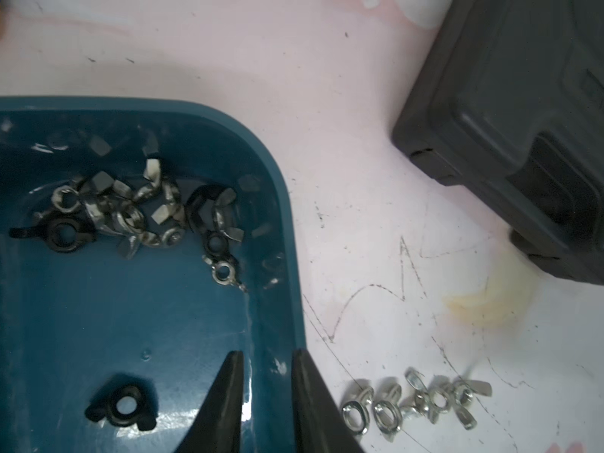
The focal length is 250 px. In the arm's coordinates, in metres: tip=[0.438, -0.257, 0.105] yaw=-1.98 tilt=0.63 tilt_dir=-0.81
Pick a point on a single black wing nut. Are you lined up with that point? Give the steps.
Single black wing nut: pixel (124, 407)
Going straight down, the gripper lands at: (236, 313)
Gap right in the picture ≈ -0.067 m
Gap up in the picture ≈ -0.047 m
Picture right, in the arm's axes = (cos(yaw), sin(yaw)) = (cos(-1.98), sin(-1.98)) = (-0.398, -0.917)
Picture up, in the arm's axes = (-sin(yaw), cos(yaw)) = (0.917, -0.398)
Move = gap right × picture right + gap up × picture up = -0.067 × (-0.398, -0.917) + (-0.047) × (0.917, -0.398) = (-0.016, 0.080) m
Target = tip + move = (0.438, -0.257) + (-0.016, 0.080) = (0.422, -0.177) m
Distance to move = √((-0.016)² + 0.080²) = 0.082 m
Lined up (within 0.02 m)? 0.082 ≥ 0.02, so no
